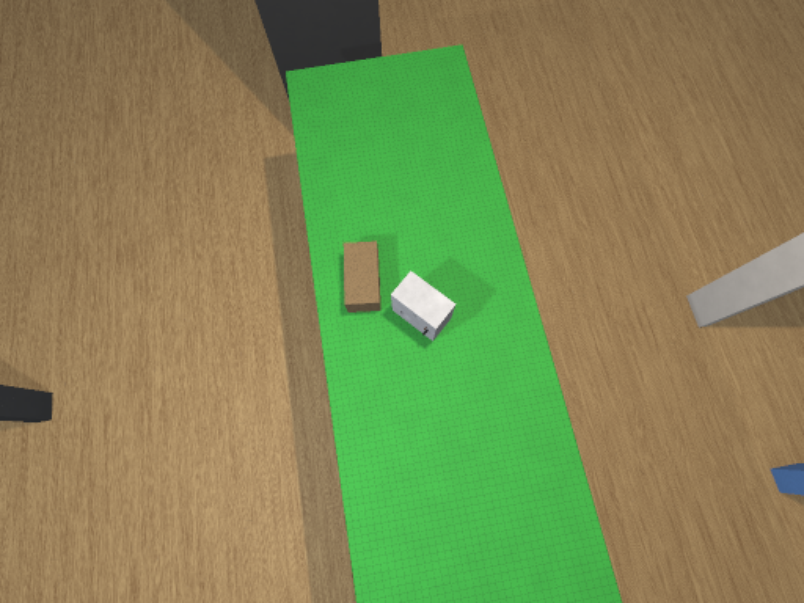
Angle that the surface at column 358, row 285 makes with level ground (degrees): 0 degrees
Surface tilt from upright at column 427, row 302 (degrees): 90 degrees
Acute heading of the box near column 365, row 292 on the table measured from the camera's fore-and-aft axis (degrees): 1 degree
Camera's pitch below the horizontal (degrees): 72 degrees
